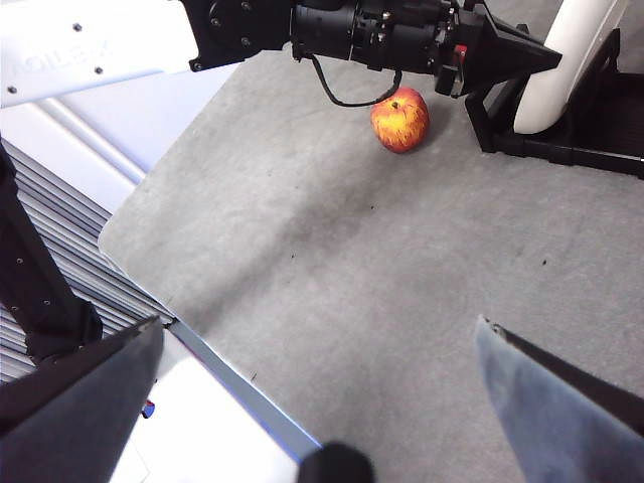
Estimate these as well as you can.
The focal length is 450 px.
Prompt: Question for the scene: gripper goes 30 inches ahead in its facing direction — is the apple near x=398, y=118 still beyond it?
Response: No

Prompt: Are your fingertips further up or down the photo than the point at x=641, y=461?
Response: Up

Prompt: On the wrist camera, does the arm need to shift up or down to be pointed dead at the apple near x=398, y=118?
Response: up

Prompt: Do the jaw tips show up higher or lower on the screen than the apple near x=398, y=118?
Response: Lower

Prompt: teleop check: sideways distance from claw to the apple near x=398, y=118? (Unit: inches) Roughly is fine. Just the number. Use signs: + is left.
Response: -3

